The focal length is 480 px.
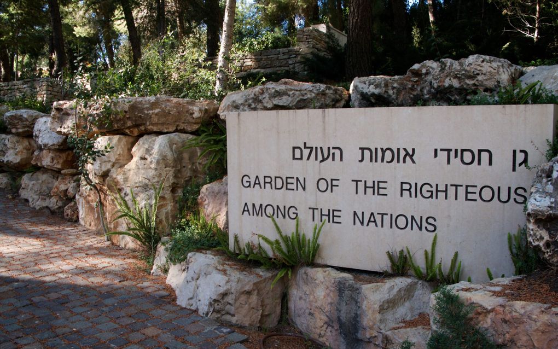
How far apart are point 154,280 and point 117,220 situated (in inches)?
62.1

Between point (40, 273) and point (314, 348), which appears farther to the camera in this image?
point (40, 273)

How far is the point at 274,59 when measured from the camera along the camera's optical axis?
13078mm

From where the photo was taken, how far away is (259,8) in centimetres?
2038

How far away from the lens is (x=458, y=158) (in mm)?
3795

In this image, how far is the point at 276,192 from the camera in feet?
15.1

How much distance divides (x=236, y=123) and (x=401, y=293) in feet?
7.43

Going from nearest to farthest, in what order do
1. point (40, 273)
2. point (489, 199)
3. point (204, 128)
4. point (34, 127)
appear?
point (489, 199) < point (40, 273) < point (204, 128) < point (34, 127)

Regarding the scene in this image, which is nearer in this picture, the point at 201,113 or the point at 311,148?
the point at 311,148

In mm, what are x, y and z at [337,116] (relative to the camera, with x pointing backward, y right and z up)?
(-4266, 527, 522)

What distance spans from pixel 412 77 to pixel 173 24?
15.2 m

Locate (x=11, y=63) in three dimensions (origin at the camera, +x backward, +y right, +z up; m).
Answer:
(-27.45, -15.45, 6.42)

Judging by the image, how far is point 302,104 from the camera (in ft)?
18.0

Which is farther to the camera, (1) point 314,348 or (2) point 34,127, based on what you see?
(2) point 34,127

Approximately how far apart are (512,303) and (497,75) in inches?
103

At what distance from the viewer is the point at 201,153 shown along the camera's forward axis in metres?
6.12

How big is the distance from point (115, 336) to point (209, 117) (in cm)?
337

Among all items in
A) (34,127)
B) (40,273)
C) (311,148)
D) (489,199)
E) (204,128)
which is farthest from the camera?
(34,127)

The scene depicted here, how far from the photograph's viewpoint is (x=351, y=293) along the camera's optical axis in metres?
4.04

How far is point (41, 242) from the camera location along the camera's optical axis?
6.50 meters

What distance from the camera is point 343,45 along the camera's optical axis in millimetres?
15305

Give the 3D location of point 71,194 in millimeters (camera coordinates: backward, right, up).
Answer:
(-8023, -3502, -337)

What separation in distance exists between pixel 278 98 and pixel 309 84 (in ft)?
1.40
